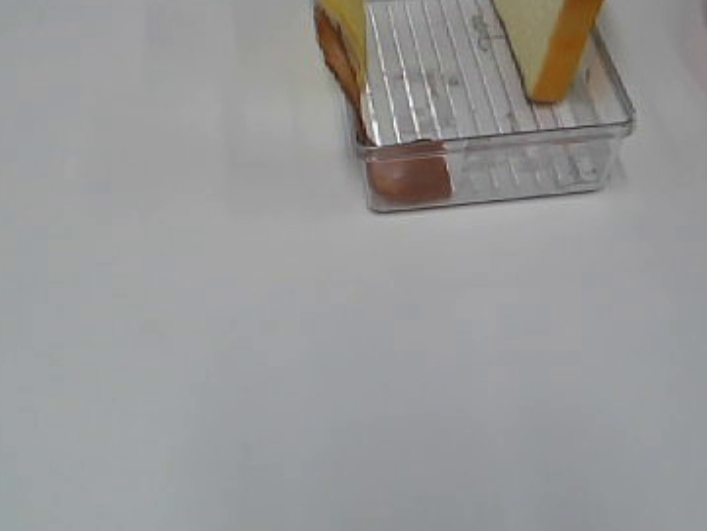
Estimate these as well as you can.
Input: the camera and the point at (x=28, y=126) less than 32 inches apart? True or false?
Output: True
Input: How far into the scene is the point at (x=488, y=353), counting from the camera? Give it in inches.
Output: 16.8 inches
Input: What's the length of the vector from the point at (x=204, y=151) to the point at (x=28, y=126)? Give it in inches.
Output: 3.9 inches
